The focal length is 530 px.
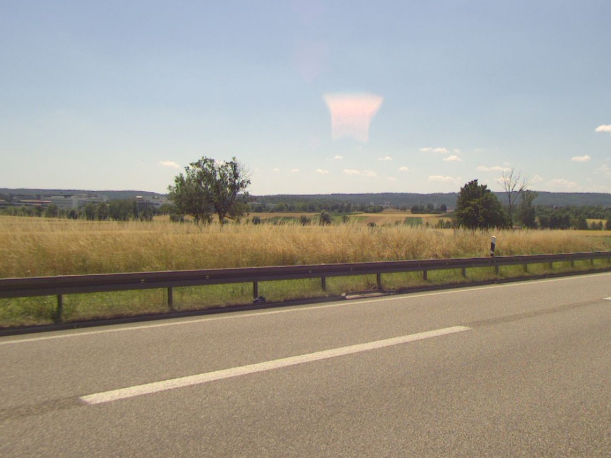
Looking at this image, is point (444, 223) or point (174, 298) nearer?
point (174, 298)

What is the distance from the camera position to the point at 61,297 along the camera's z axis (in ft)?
33.1

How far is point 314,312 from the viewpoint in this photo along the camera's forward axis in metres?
10.1

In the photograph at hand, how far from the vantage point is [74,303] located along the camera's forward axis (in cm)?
998

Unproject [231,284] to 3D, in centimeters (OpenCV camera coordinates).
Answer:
(-172, 125, 1254)

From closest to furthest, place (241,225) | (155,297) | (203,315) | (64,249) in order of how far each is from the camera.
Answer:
(203,315)
(155,297)
(64,249)
(241,225)

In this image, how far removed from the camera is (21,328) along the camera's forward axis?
819cm

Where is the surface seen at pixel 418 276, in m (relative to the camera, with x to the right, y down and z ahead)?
(3.31, 1.32, 15.49)

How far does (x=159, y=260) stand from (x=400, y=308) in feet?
21.8

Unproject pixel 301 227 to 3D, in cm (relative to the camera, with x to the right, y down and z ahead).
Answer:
(-13, -6, 1894)

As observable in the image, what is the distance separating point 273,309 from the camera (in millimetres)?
10524

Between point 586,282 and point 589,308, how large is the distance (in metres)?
6.20

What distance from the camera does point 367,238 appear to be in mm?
19827

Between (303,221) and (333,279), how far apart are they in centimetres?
809

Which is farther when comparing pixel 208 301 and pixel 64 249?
pixel 64 249

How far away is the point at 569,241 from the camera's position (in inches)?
1125

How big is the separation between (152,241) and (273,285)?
153 inches

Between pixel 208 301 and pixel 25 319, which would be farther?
pixel 208 301

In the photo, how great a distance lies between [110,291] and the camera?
425 inches

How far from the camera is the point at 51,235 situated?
12.5 m

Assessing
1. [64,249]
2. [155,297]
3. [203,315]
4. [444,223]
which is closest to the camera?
[203,315]

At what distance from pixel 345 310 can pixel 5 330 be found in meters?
5.76

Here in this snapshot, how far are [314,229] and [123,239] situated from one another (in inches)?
282
